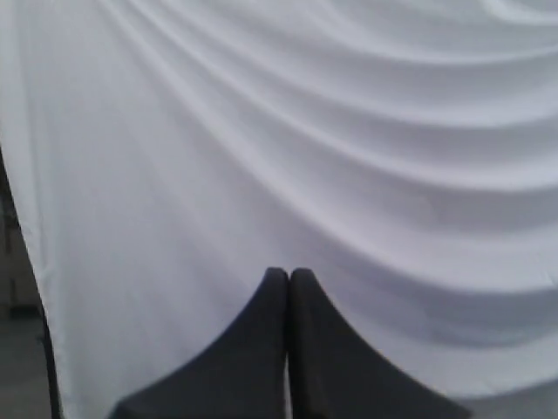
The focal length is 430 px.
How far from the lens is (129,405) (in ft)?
0.180

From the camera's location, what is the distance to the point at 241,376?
0.214ft

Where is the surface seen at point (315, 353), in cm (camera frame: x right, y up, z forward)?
(0.6, -2.8, 7.5)

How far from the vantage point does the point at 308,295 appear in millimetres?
99

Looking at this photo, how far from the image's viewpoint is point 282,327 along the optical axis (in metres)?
0.087

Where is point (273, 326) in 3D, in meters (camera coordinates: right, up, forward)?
(-0.001, -0.027, 0.085)

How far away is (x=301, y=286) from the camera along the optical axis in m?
0.104

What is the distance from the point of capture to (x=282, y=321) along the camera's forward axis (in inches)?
3.52

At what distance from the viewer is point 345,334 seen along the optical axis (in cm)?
8.2

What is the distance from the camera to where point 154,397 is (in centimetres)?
5.7

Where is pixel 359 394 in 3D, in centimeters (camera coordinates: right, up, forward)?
(1.1, -2.8, 6.0)

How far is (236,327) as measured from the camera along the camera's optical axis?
0.276ft
